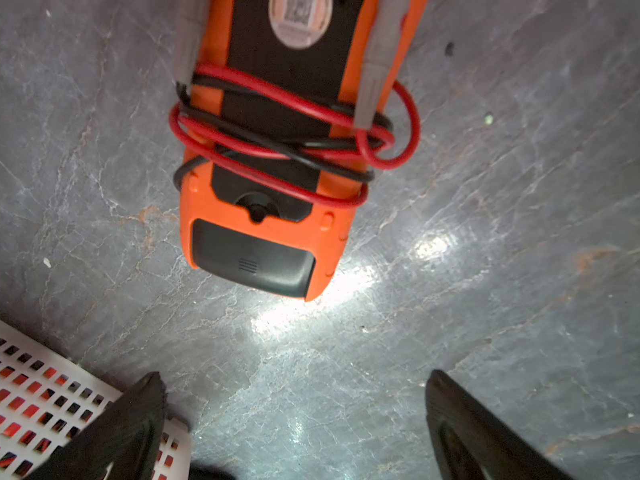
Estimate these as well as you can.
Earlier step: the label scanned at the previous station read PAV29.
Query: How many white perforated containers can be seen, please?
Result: One
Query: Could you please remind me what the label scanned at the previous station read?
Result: PAV29
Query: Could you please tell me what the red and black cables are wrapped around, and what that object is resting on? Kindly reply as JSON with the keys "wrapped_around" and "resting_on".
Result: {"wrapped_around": "orange and black handheld device", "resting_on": "grey marbled surface"}
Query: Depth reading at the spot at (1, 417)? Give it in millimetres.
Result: 170 millimetres.
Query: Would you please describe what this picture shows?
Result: An orange and black handheld device with red and black leads wound around it lies on a shiny grey marbled surface, with part of a white perforated container at the lower left and dark gripper fingers at the bottom edge.
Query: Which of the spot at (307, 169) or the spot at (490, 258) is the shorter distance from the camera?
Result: The spot at (307, 169).
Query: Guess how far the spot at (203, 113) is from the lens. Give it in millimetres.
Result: 90 millimetres.
